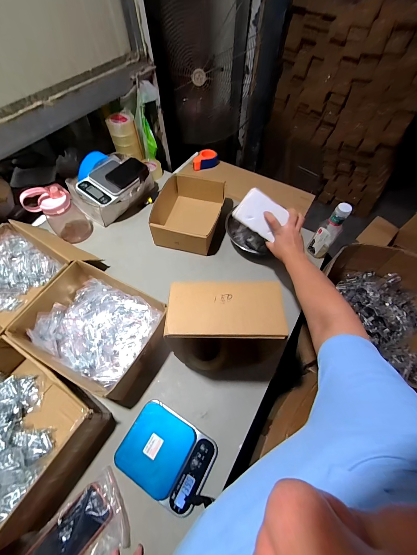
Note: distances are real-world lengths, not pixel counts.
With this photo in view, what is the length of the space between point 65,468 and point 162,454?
0.20 metres

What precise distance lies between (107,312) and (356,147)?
2223mm

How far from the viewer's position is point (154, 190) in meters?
0.97

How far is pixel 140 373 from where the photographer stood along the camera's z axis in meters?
0.57

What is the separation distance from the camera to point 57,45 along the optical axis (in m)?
0.66

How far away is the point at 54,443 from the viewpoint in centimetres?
51.2

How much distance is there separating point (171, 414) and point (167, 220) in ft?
2.12

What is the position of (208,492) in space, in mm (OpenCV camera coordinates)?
(1, 459, 471)

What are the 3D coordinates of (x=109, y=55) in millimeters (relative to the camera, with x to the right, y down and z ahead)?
(-357, -796, 792)

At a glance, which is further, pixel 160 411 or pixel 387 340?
pixel 387 340

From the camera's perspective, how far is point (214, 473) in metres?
0.49

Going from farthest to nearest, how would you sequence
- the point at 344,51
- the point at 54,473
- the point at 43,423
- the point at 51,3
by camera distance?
the point at 344,51, the point at 51,3, the point at 43,423, the point at 54,473

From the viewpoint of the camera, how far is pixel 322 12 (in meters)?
1.37

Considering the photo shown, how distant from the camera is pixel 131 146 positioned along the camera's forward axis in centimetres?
96.3

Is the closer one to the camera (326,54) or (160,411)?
(160,411)

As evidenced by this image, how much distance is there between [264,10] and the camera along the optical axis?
145.3cm

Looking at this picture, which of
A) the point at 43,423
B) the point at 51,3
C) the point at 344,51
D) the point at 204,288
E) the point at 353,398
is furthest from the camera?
the point at 344,51

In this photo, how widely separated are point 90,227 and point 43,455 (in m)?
0.69

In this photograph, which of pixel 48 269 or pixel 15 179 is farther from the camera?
pixel 15 179

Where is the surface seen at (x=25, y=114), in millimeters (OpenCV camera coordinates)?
(-543, -484, 654)

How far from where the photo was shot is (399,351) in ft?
2.55

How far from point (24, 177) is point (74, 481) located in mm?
1155

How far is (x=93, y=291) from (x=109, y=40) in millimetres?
880
